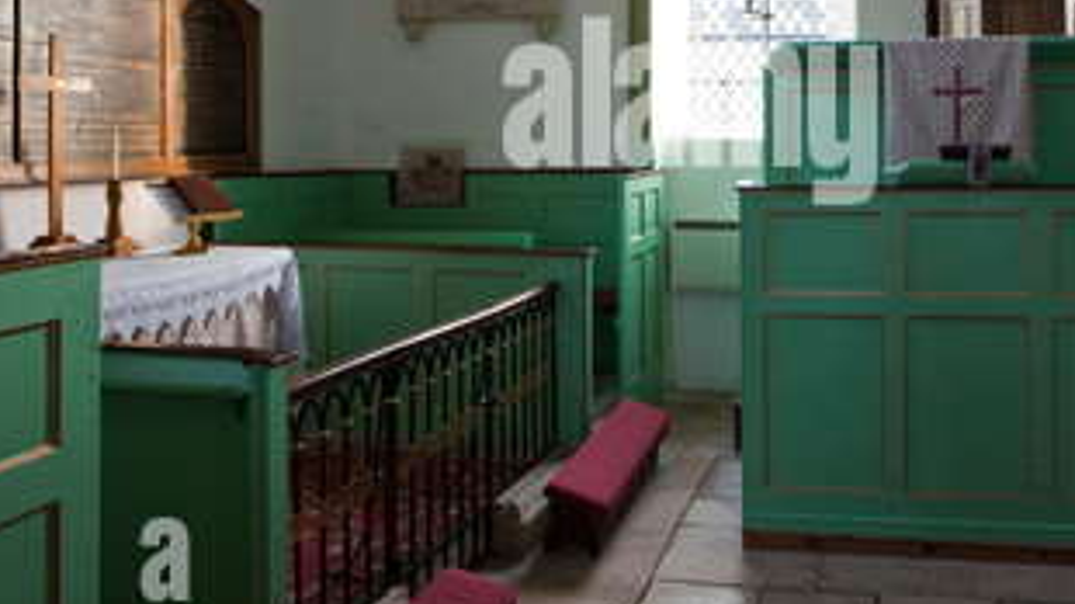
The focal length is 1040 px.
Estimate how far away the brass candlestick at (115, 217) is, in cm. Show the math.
Edge pixels: (107, 181), (127, 255)
Real size ≈ 30.6 cm
Apparent size = √((127 − 107)² + (255 − 181)²) = 77 px
Depth = focal length × real size / apparent size = 1040 × 30.6 / 77 = 413.3 cm
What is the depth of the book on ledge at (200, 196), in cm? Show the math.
Edge pixels: (168, 181), (241, 215)
Real size ≈ 35.0 cm
Apparent size = √((241 − 168)² + (215 − 181)²) = 81 px
Depth = focal length × real size / apparent size = 1040 × 35.0 / 81 = 449.4 cm
